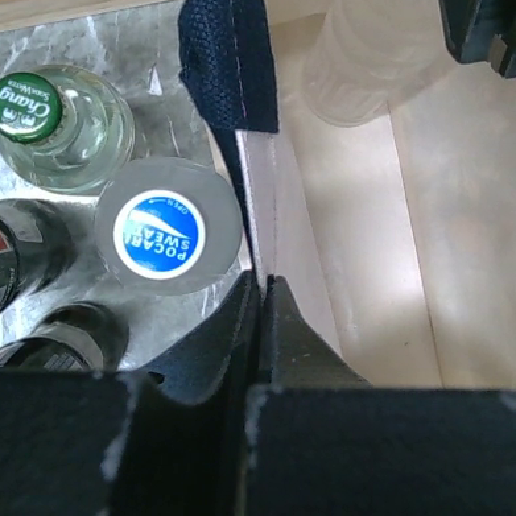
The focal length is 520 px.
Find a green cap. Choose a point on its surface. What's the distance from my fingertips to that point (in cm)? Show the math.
Where the fingertips would meet: at (266, 285), depth ≈ 14.9 cm
Green cap: at (23, 102), depth ≈ 19.4 cm
Forward = object depth - fingertip depth = 19.4 - 14.9 = 4.5 cm
Right of the fingertips ≈ -9.4 cm
Down from the fingertips ≈ -6.4 cm
Straight-line distance = √(forward² + right² + down²) = √(4.5² + (-9.4)² + (-6.4)²) = 12.2 cm
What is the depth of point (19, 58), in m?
0.349
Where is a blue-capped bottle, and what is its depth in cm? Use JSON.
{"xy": [166, 213], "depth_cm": 16.7}
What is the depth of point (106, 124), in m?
0.241
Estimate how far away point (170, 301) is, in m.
0.374
